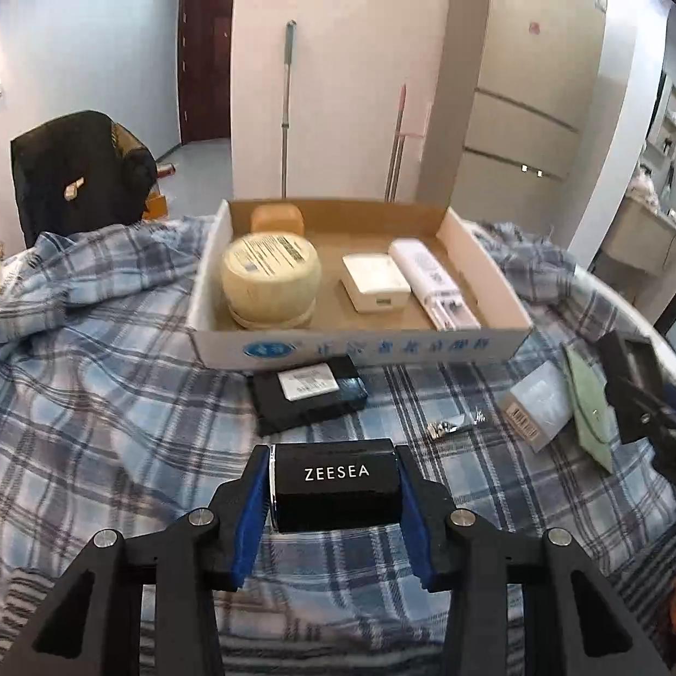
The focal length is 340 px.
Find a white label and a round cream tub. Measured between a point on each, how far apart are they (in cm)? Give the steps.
White label: pixel (310, 392), depth ≈ 19.1 cm
Round cream tub: pixel (272, 278), depth ≈ 20.7 cm
Difference in the image plane ≈ 7.6 cm
Depth difference = 20.7 - 19.1 = 1.6 cm
Distance = √(difference in the image plane² + depth difference²) = √(7.6² + 1.6²) = 7.8 cm
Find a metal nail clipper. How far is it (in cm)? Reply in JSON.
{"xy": [446, 427], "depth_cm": 20.0}
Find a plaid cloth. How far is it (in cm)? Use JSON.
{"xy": [60, 414], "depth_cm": 17.5}
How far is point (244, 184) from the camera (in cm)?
147.8
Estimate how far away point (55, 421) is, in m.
0.166
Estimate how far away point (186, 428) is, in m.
0.187
